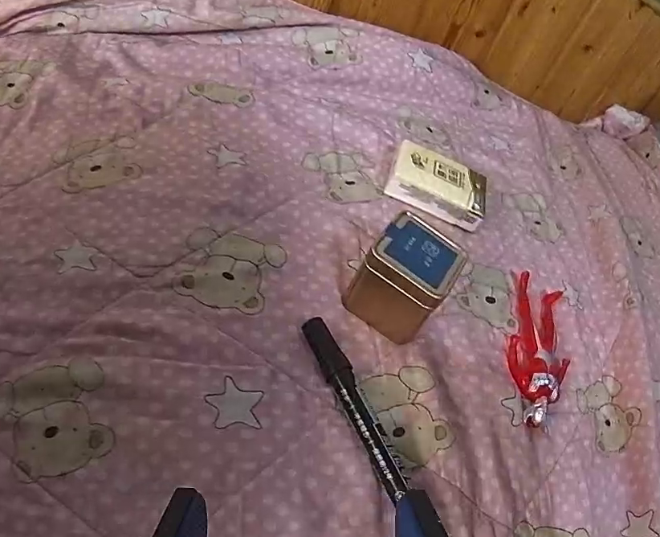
Operator: At which pixel can you see the pink bear quilt, and how far away, in centimetres?
Robot: (140, 327), 24.3 cm
Operator: i need the depth for the black marker
Use centimetres. Use a full sentence.
Robot: The camera's distance to the black marker comes out to 23.8 cm.
Operator: Depth of the point at (579, 88) from the viewer? Use centimetres. Use a full sentence.
Robot: From where the picture was taken, the point at (579, 88) is about 56.1 cm away.
Operator: How far is the flat cream box from where the picture was taken? Use centimetres. Use a full sentence.
Robot: The flat cream box lies at roughly 35.7 cm from the camera.
Operator: what is distance of the point at (41, 483) to the camera
Use centimetres. Use a full sentence.
Robot: The depth of the point at (41, 483) is 17.9 cm.
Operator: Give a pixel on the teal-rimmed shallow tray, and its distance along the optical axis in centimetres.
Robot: I can't see the teal-rimmed shallow tray here.
